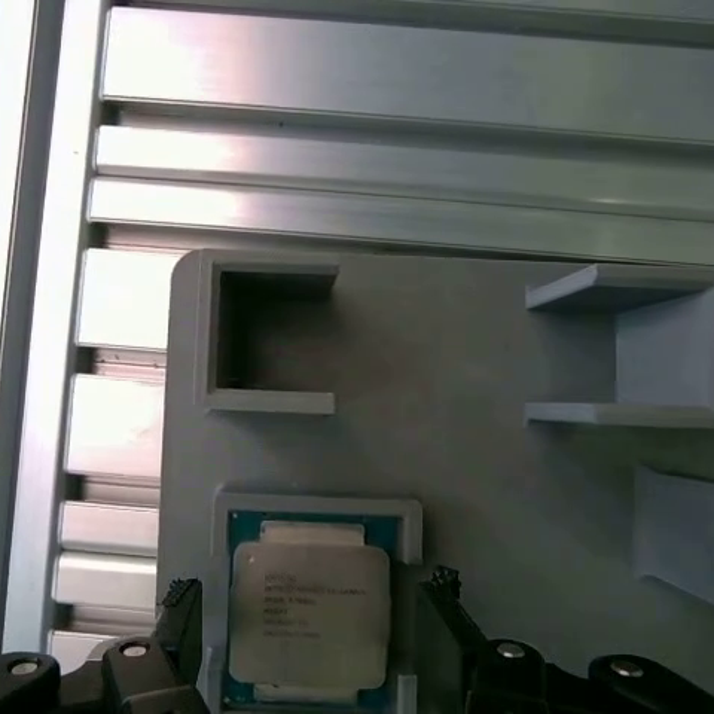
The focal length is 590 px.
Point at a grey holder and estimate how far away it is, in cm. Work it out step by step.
Pixel: (670, 320)
Edge pixels: (629, 424), (631, 268)
Span in pixels = sqrt((631 - 629)**2 + (424 - 268)**2) = 156 px
True span ~ 3.7 cm
Distance from the camera = focal length * true span / span in pixels = 590 * 3.7 / 156 = 14.0 cm
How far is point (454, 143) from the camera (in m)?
0.188
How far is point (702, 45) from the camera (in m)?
0.188
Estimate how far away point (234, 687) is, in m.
0.161
